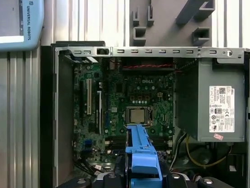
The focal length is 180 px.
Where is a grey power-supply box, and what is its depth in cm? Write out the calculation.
Position in the image: (210, 100)
Opposite edges: (211, 141), (215, 62)
Size in the image = sqrt((215 - 211)**2 + (141 - 62)**2) = 79 px
Real size ~ 13.1 cm
Distance from the camera = focal length * real size / size in the image = 180 * 13.1 / 79 = 29.8 cm
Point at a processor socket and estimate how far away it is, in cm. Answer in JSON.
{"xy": [136, 114], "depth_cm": 43.4}
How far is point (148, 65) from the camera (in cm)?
29.4
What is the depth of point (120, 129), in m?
0.438
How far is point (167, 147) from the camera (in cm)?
42.8
